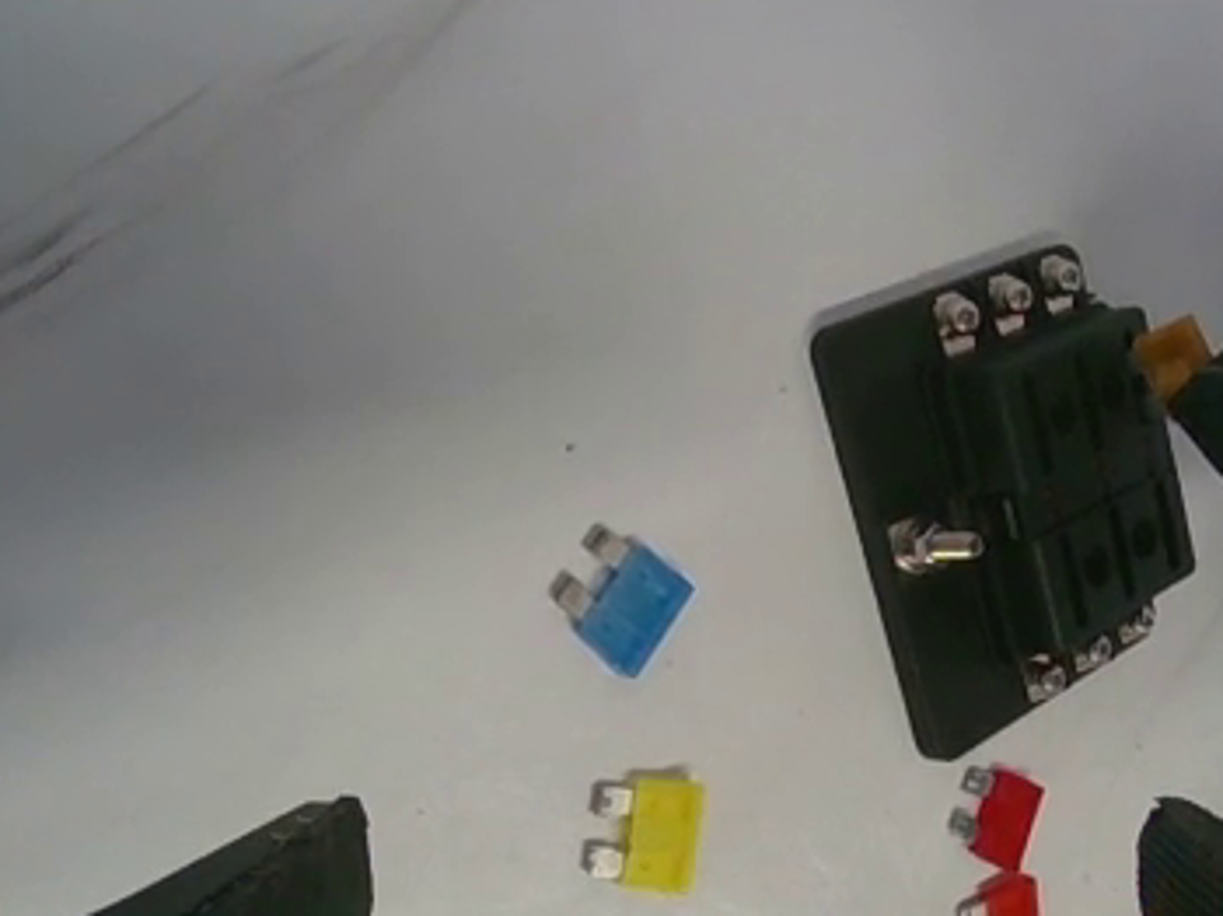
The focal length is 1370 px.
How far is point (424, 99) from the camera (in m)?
0.198
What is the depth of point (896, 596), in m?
0.255
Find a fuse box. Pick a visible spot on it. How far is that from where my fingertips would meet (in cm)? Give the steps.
Where the fingertips would meet: pixel (693, 817), depth ≈ 15.0 cm
Fuse box: pixel (1015, 526), depth ≈ 25.4 cm
Forward = object depth - fingertip depth = 25.4 - 15.0 = 10.4 cm
Right of the fingertips ≈ 5.5 cm
Down from the fingertips ≈ -4.1 cm
Straight-line distance = √(forward² + right² + down²) = √(10.4² + 5.5² + (-4.1)²) = 12.5 cm
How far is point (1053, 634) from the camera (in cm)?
26.2
